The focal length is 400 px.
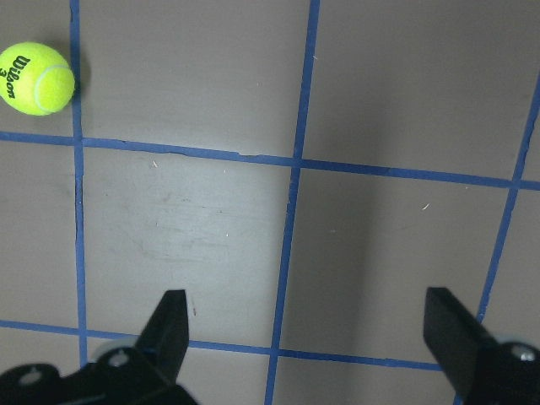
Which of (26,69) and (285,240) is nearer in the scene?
(26,69)

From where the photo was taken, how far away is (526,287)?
462mm

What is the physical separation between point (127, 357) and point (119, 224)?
14.92 inches

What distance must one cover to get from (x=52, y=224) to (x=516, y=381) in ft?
1.57

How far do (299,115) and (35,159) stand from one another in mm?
293

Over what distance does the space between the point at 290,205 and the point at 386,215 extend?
107 mm

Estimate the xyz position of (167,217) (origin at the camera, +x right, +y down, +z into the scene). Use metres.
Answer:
(-0.124, 0.018, 0.448)

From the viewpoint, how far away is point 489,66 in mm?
400

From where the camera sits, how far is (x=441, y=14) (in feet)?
1.27

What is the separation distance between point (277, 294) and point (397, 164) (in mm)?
204

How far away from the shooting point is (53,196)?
44.4cm

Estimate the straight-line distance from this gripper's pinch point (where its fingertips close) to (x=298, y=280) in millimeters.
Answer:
310

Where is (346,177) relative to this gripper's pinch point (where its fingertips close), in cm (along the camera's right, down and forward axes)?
(6.5, -6.4, 27.3)

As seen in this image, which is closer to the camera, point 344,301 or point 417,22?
point 417,22

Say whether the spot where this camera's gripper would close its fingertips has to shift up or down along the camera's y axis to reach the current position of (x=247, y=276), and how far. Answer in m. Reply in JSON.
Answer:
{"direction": "down", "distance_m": 0.050}

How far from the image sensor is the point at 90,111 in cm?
41.9

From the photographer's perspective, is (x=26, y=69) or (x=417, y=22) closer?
(x=26, y=69)

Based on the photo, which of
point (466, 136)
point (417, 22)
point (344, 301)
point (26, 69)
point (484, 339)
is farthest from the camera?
point (344, 301)

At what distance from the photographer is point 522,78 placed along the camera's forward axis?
403mm

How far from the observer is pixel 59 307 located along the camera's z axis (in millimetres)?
480

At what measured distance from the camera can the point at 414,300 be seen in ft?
1.54

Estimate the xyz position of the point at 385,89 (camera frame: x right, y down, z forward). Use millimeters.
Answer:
(112, -116, 407)

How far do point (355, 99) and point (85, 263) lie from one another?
360mm

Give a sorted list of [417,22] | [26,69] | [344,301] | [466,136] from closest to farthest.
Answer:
1. [26,69]
2. [417,22]
3. [466,136]
4. [344,301]

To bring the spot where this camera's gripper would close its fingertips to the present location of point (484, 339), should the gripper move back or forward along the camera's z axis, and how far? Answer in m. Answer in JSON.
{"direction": "back", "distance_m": 0.051}

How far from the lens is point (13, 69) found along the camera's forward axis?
1.152 feet

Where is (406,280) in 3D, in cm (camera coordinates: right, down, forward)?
(15.1, 9.3, 46.2)
